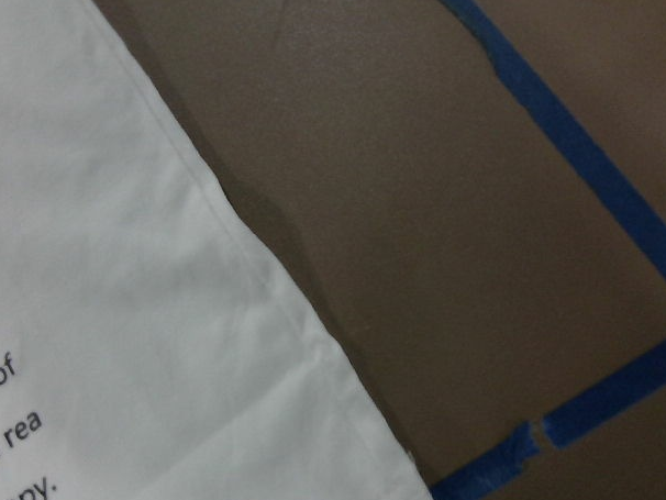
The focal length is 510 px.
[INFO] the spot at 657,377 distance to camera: 146 mm
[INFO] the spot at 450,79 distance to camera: 171 mm
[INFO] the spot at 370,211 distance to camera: 170 mm
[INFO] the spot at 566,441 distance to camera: 148 mm
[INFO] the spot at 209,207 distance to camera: 178 mm
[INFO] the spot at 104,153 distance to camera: 193 mm
